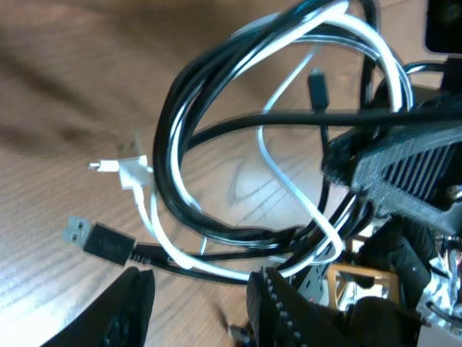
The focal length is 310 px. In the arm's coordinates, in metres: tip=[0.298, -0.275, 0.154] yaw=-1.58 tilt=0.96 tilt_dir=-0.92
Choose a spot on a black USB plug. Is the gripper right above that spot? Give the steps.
Black USB plug: at (100, 239)
Where the gripper would land: (15, 235)
Offset right in the picture ≈ 0.004 m
Offset up in the picture ≈ 0.007 m
Picture right, in the arm's axes = (cos(yaw), sin(yaw)) = (cos(-1.58), sin(-1.58)) = (-0.009, -1.000)
Picture up, in the arm's axes = (-sin(yaw), cos(yaw)) = (1.000, -0.009)
Move = offset right * picture right + offset up * picture up = 0.004 * (-0.009, -1.000) + 0.007 * (1.000, -0.009) = (0.007, -0.004) m
Goal = tip + move = (0.298, -0.275) + (0.007, -0.004) = (0.305, -0.279) m
Length of the move = sqrt(0.007^2 + (-0.004)^2) = 0.008 m
Lined up (within 0.02 m)? 0.008 < 0.02, so yes
